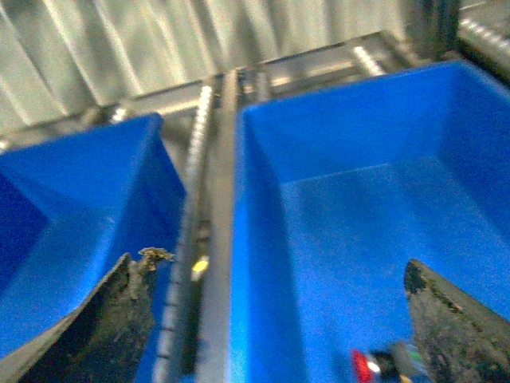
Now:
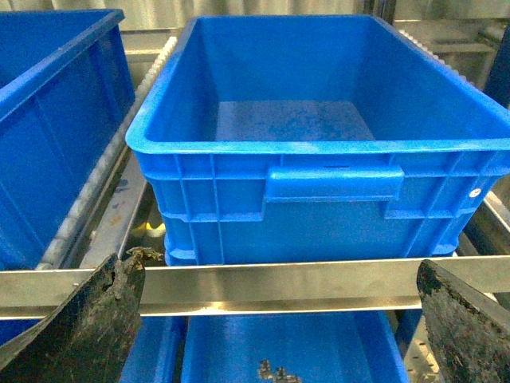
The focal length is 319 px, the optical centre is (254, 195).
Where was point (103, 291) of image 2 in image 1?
on the gripper
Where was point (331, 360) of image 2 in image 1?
out of view
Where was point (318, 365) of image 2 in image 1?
out of view
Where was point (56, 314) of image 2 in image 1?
on the gripper
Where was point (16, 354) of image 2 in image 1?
on the gripper
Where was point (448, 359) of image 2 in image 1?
on the gripper
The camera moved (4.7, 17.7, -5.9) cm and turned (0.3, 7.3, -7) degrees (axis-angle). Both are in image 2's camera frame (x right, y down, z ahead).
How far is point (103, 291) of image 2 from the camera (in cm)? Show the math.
Same point in image 1: it moves with the camera, so can't triangulate
Depth: about 8.1 cm
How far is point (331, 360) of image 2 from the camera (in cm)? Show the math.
Same point in image 1: out of view, so can't triangulate
Depth: about 72.8 cm
